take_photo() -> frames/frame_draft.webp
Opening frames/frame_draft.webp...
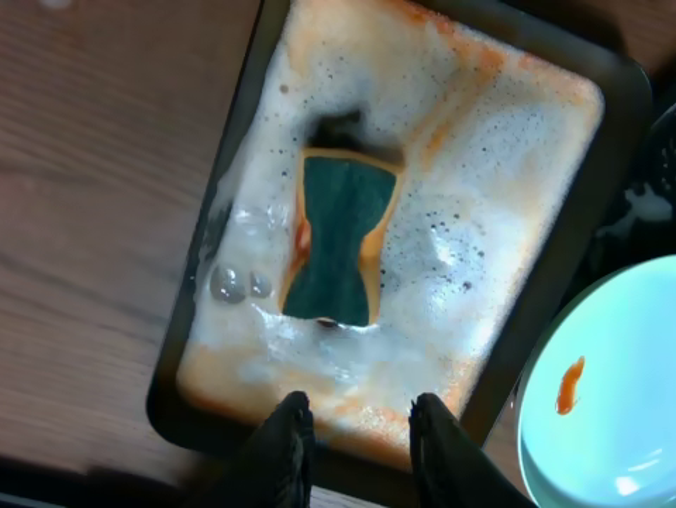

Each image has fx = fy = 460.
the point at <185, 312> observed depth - 0.27 m
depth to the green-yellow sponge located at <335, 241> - 0.24 m
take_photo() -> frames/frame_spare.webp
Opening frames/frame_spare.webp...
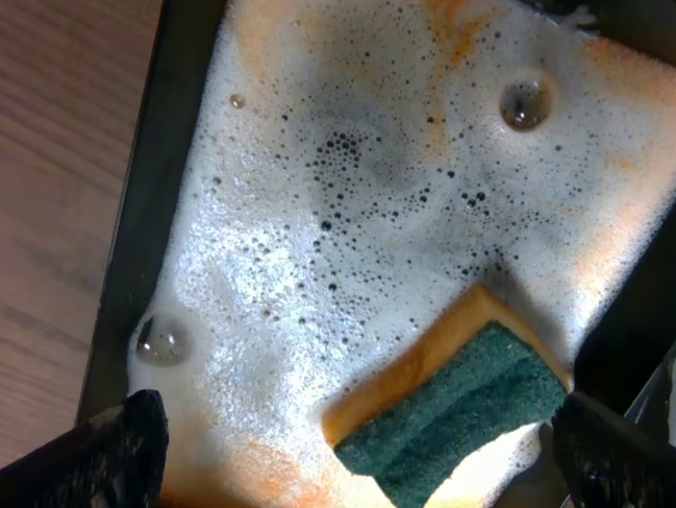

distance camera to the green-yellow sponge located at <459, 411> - 0.17 m
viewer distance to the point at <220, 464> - 0.22 m
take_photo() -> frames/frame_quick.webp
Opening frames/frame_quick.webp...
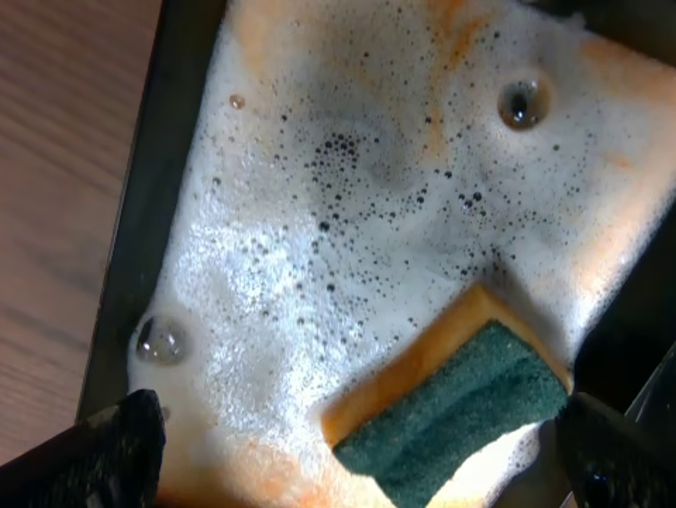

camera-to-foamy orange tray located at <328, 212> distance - 0.18 m
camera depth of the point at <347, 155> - 0.17 m
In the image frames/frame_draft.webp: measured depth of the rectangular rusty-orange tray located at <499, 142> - 0.24 m
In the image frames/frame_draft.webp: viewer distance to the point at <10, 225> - 0.27 m
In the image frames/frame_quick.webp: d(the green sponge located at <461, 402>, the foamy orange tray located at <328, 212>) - 0.09 m
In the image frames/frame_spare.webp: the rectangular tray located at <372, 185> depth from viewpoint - 0.17 m
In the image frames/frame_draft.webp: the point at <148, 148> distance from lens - 0.26 m
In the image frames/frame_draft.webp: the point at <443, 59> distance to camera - 0.23 m
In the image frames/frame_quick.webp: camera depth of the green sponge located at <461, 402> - 0.17 m
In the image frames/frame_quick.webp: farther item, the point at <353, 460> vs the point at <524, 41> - the point at <353, 460>
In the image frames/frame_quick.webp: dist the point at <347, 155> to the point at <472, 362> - 0.09 m
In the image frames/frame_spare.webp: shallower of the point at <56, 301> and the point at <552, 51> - the point at <552, 51>
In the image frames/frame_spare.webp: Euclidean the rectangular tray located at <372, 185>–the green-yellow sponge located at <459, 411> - 0.09 m
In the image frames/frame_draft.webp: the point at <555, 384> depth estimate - 0.26 m
